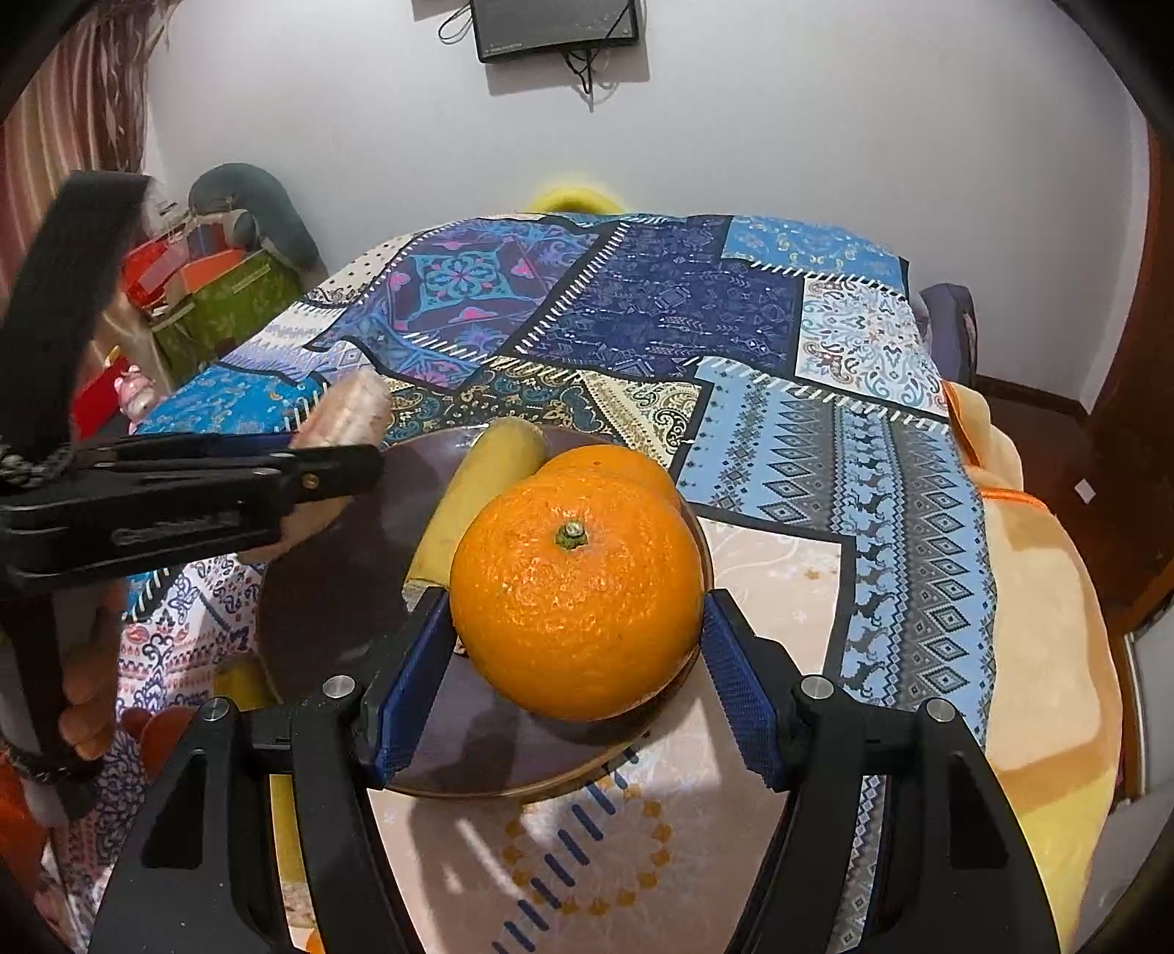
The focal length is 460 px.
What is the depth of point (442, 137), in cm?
93.5
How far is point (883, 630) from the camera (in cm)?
14.7
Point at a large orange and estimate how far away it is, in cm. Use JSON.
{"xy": [577, 595], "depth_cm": 9.2}
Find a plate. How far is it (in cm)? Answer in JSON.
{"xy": [330, 587], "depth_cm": 17.9}
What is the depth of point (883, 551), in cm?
17.2
